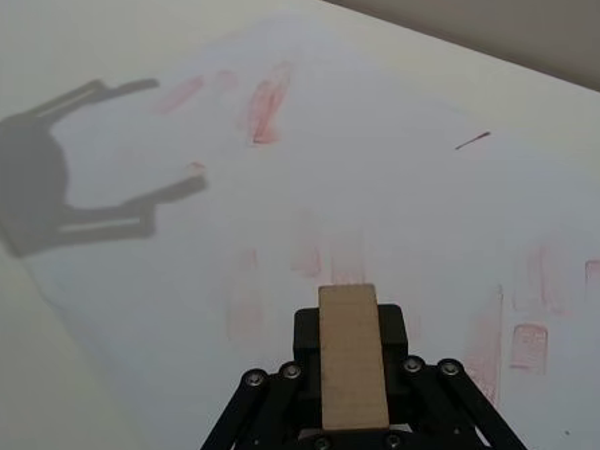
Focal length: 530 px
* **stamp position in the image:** (x=351, y=356)
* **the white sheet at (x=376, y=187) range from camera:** 24.9 centimetres.
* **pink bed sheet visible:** No.
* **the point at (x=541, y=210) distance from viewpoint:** 23.7 centimetres.
